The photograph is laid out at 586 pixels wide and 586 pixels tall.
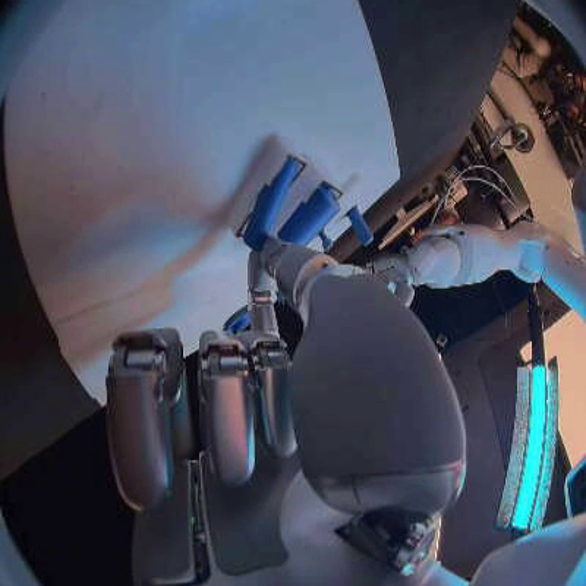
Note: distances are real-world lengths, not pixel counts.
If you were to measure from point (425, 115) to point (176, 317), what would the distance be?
33.3 cm

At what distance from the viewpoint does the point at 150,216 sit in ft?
0.265

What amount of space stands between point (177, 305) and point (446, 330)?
3255 millimetres

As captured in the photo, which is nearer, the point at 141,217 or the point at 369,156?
the point at 141,217

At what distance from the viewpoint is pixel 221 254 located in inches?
6.21

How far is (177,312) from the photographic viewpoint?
0.178 metres

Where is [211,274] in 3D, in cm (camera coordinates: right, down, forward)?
(-7.3, -1.4, 17.0)

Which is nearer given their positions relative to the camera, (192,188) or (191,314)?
(192,188)

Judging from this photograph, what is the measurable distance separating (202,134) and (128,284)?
0.087m

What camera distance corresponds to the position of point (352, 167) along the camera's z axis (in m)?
0.180

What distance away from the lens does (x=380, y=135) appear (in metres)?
0.156

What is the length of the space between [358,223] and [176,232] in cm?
20.6

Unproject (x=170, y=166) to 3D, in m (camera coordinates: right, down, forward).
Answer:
(-0.052, -0.044, 0.070)

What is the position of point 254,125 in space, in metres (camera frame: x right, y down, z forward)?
(-0.019, -0.064, 0.082)

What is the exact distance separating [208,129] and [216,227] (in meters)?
0.063

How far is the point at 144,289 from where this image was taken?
0.116m

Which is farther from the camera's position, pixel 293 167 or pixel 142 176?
pixel 293 167

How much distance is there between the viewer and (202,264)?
0.487ft

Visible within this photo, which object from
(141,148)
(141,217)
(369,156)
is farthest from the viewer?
(369,156)

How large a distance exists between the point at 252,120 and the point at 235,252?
10.2 centimetres

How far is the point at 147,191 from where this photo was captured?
0.230 feet

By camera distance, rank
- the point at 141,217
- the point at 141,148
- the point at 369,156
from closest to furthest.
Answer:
1. the point at 141,148
2. the point at 141,217
3. the point at 369,156

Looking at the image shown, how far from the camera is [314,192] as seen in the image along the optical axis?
132mm
